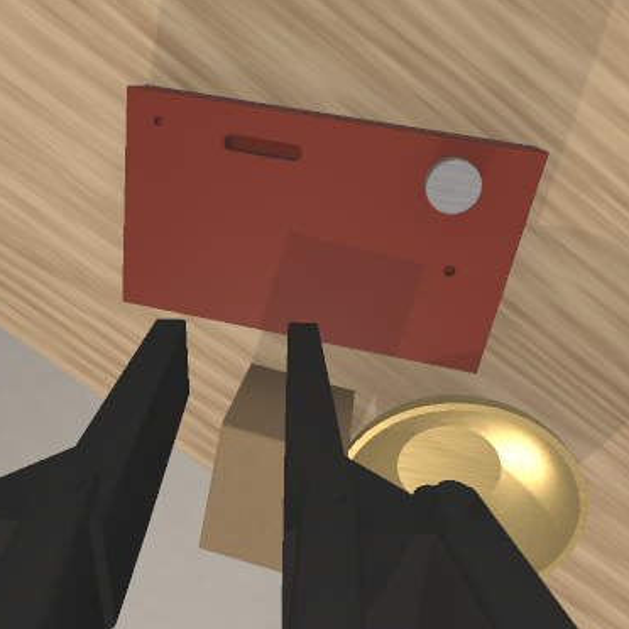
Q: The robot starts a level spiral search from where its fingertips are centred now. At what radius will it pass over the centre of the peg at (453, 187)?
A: 5.9 cm
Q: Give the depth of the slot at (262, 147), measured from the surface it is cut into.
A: 1.1 cm
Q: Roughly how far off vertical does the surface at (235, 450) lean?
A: 90°
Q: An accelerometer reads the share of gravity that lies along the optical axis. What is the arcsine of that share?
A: 67°
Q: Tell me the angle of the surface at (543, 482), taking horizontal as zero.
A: 38°
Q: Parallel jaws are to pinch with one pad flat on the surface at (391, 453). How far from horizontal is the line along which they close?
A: 66°
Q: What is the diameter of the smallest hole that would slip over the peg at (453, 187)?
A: 2.1 cm
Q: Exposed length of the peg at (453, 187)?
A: 1.0 cm
